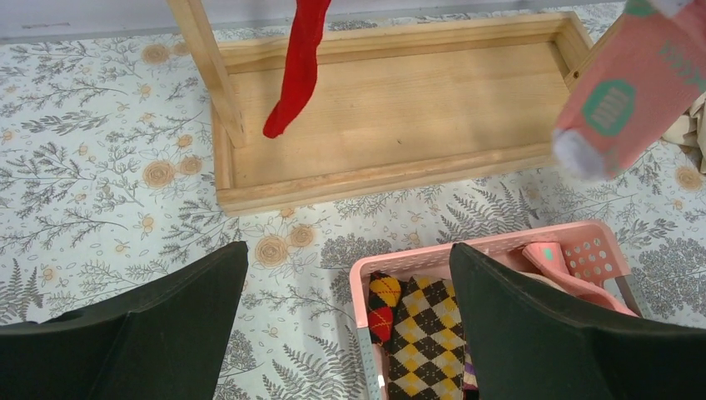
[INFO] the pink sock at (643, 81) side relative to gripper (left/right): Right
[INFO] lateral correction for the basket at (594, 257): 27.8 cm to the right
